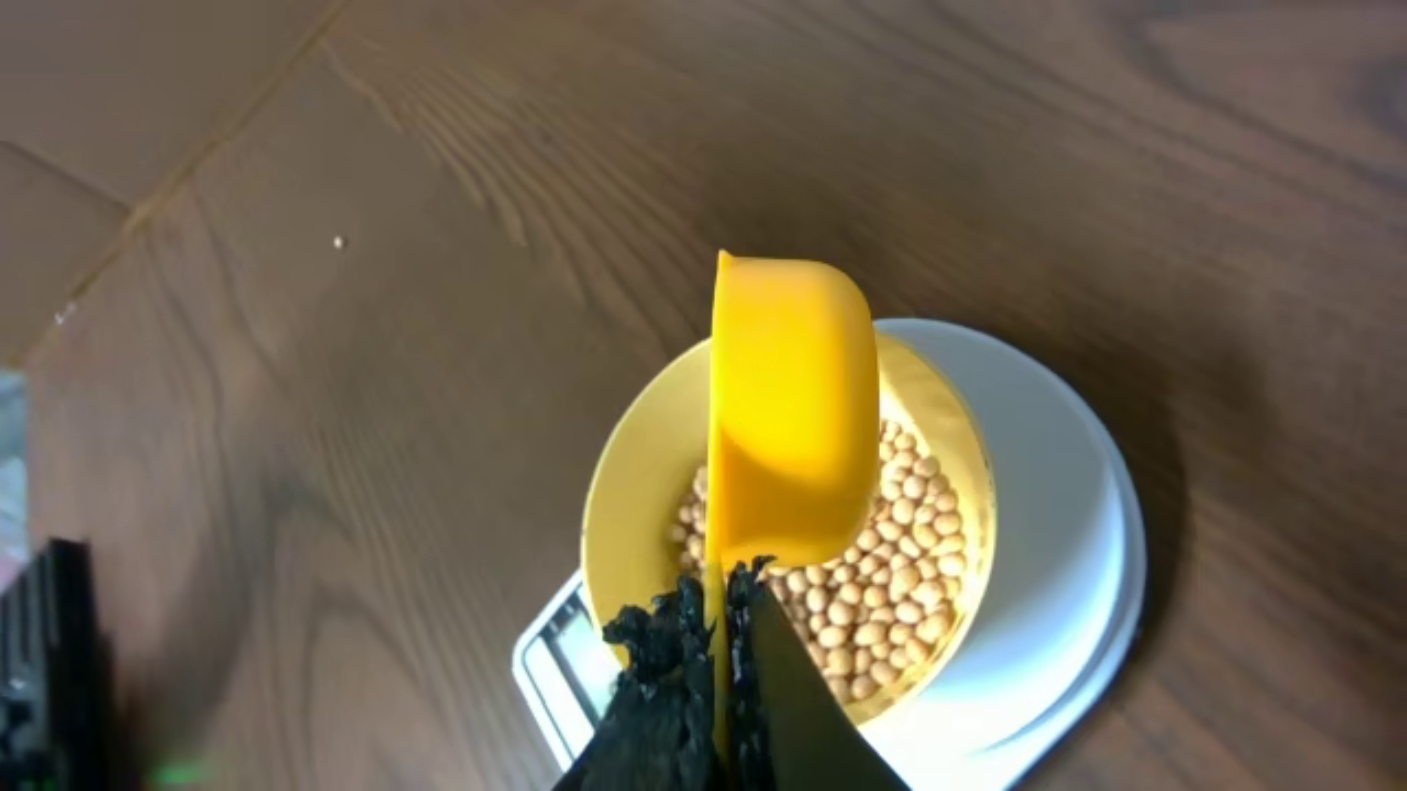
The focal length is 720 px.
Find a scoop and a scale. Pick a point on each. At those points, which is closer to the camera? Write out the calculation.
Scoop: at (785, 429), depth ~ 12.9 cm
Scale: at (1091, 616), depth ~ 18.8 cm
Depths: 12.9 < 18.8
Closer: scoop
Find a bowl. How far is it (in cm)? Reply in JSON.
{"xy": [638, 475], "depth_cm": 23.4}
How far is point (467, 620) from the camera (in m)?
0.332
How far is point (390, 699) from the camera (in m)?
0.333
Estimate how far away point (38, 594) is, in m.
0.476
